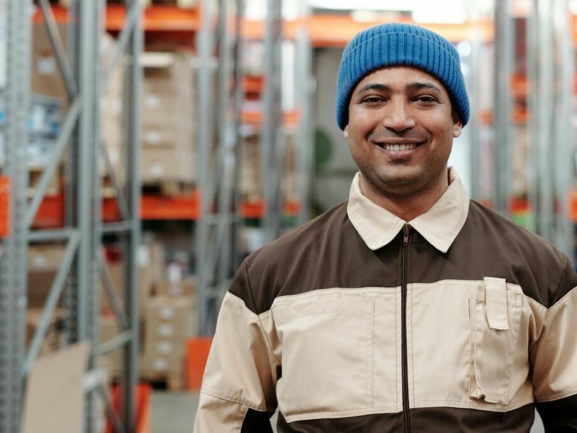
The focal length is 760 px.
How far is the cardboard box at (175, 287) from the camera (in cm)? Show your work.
Edge pixels: (155, 287), (195, 286)
Real size ≈ 37.8 cm
Apparent size = √((195 - 155)² + (287 - 286)²) = 40 px
Distance = focal length × real size / apparent size = 760 × 37.8 / 40 = 718.2 cm
